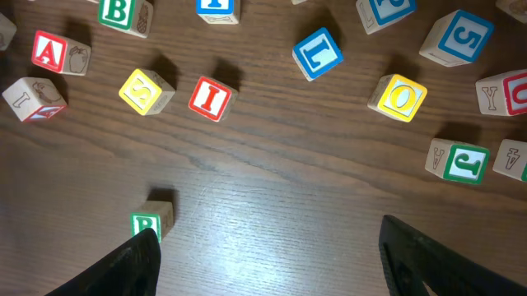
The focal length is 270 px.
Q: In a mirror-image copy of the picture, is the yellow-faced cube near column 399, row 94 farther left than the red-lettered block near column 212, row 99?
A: Yes
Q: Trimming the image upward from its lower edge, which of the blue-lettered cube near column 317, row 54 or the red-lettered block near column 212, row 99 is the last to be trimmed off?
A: The blue-lettered cube
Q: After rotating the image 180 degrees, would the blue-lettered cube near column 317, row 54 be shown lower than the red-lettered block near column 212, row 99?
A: Yes
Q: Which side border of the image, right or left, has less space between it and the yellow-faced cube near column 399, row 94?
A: Right
